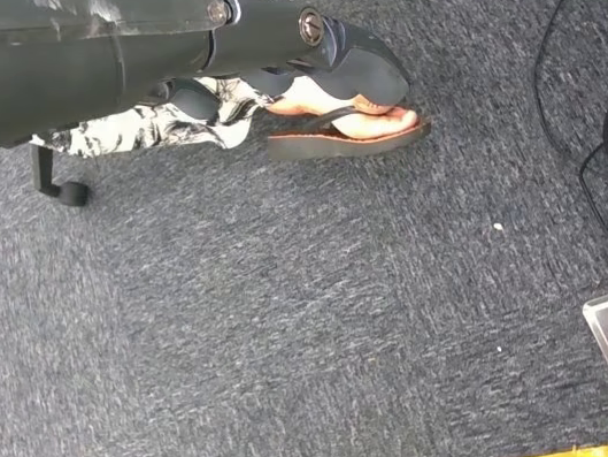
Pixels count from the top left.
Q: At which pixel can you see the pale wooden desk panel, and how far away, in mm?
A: Not visible.
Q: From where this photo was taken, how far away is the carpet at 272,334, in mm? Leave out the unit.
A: 731
